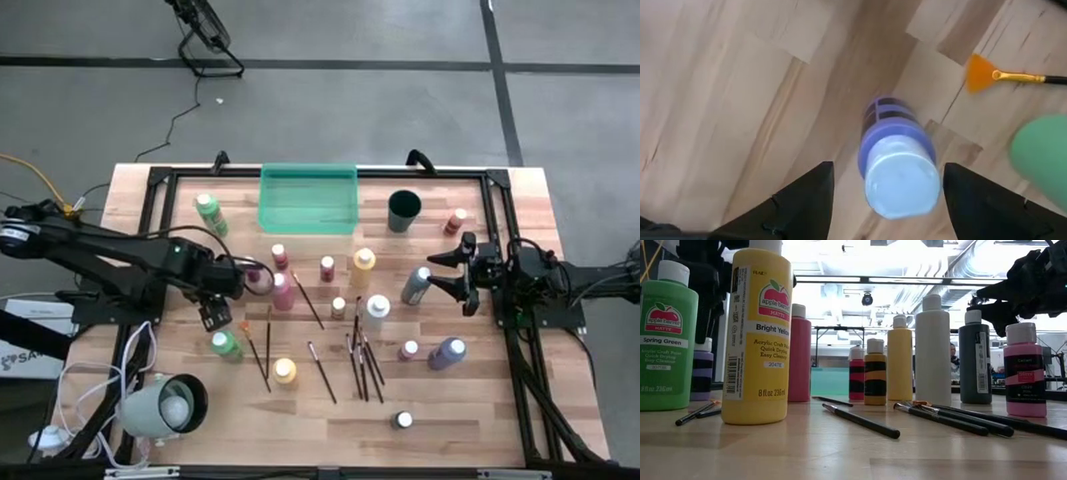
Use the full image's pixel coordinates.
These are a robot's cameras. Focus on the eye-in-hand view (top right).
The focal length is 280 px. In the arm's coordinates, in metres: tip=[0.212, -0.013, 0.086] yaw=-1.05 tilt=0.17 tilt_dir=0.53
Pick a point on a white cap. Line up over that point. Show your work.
White cap: at (901, 173)
Spot straight below the gripper: (888, 179)
Error right in the picture ≈ 0.003 m
Error up in the picture ≈ 0.006 m
Picture right, in the arm's axes = (cos(yaw), sin(yaw)) = (cos(-1.05), sin(-1.05)) = (0.498, -0.867)
Picture up, in the arm's axes = (-sin(yaw), cos(yaw)) = (0.867, 0.498)
Move = error right · picture right + error up · picture up = 0.003 · (0.498, -0.867) + 0.006 · (0.867, 0.498) = (0.007, 0.000) m
Target = tip + move = (0.212, -0.013) + (0.007, 0.000) = (0.219, -0.013) m
Distance to move = √(0.007² + 0.000²) = 0.007 m
Lined up already (within 0.02 m)? 0.007 < 0.02, so yes
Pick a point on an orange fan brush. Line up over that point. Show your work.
Orange fan brush: at (1000, 76)
Spot straight below the gripper: (888, 179)
Error right in the picture ≈ 0.078 m
Error up in the picture ≈ 0.040 m
Picture right, in the arm's axes = (cos(yaw), sin(yaw)) = (cos(-1.05), sin(-1.05)) = (0.498, -0.867)
Picture up, in the arm's axes = (-sin(yaw), cos(yaw)) = (0.867, 0.498)
Move = error right · picture right + error up · picture up = 0.078 · (0.498, -0.867) + 0.040 · (0.867, 0.498) = (0.074, -0.048) m
Target = tip + move = (0.212, -0.013) + (0.074, -0.048) = (0.286, -0.061) m
Distance to move = √(0.074² + (-0.048)²) = 0.088 m
Lined up already (within 0.02 m)? 0.088 ≥ 0.02, so no
